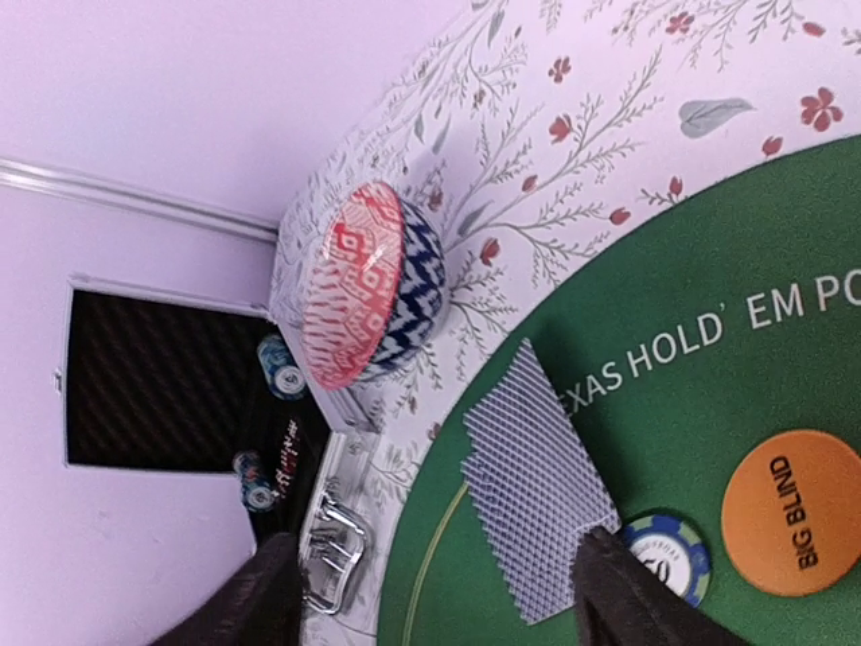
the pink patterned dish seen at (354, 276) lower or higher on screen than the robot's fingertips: higher
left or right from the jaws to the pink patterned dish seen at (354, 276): left
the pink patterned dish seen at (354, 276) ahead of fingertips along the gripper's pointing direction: 22.2 cm
